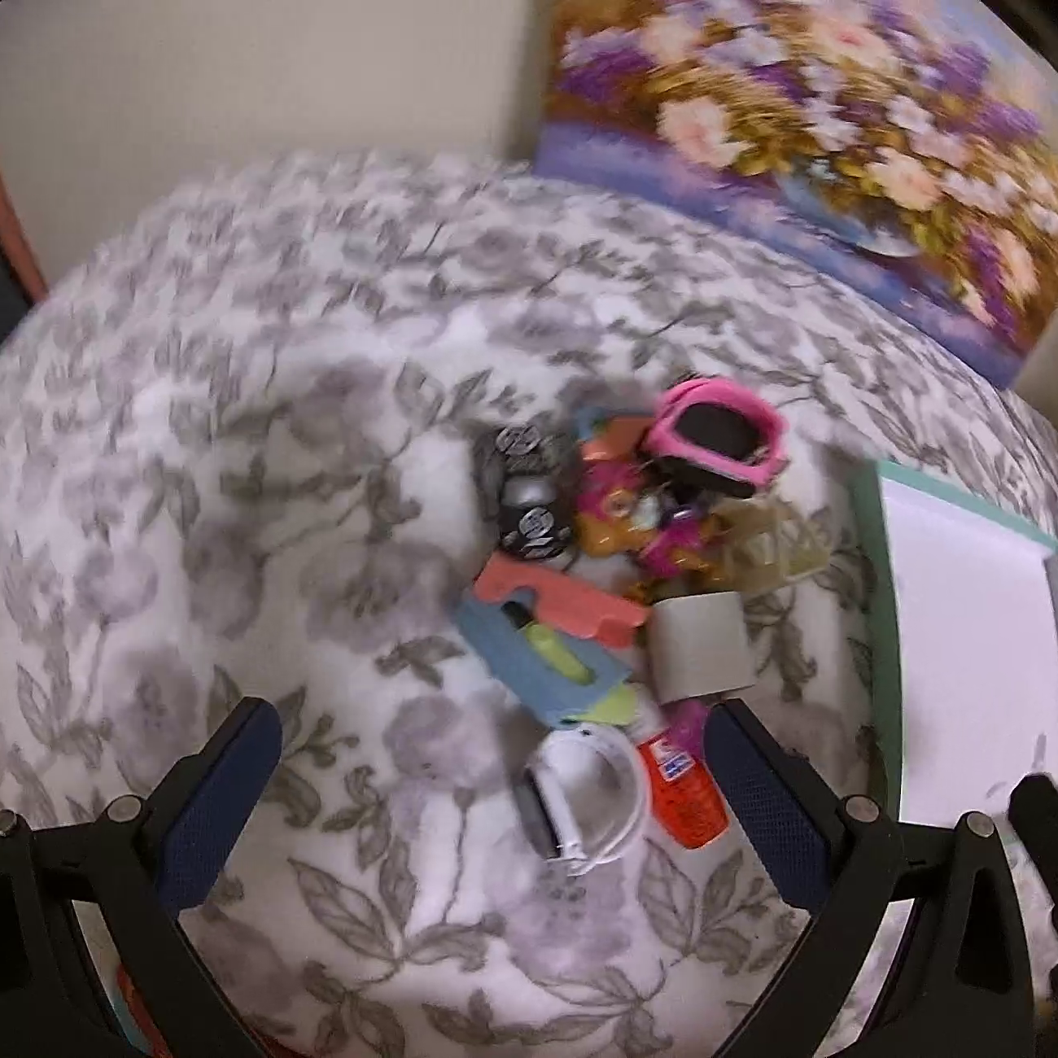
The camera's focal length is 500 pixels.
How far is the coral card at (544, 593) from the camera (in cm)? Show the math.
Real size ≈ 6.8 cm
Endpoints: (482, 569), (637, 631)
Size in the image = √((637 - 482)² + (631 - 569)²) = 167 px
Distance from the camera = focal length · real size / size in the image = 500 · 6.8 / 167 = 20.4 cm
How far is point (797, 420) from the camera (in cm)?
26.4
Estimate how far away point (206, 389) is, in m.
0.27
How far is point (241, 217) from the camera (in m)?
0.37
